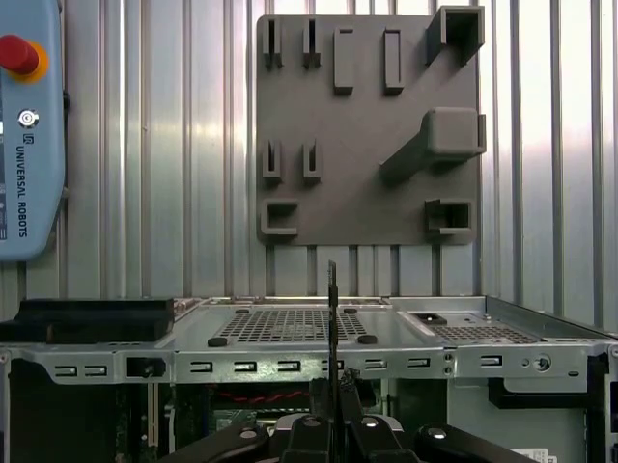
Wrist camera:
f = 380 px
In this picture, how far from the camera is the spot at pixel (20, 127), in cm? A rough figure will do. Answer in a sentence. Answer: The distance from the camera to the spot at pixel (20, 127) is 33 centimetres.
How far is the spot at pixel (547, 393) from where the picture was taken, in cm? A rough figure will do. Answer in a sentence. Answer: Measured from the camera, the spot at pixel (547, 393) is 20 centimetres away.
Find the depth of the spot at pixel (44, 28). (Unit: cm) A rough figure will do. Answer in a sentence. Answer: The spot at pixel (44, 28) has a depth from the camera of 33 centimetres.
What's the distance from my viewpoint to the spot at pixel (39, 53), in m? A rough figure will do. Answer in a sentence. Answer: The z-distance from the camera to the spot at pixel (39, 53) is 0.33 metres.
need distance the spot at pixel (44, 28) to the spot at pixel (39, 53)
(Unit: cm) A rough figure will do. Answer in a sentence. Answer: The segment joining the spot at pixel (44, 28) and the spot at pixel (39, 53) has a length of 2 centimetres.
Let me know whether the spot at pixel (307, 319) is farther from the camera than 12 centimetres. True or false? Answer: true
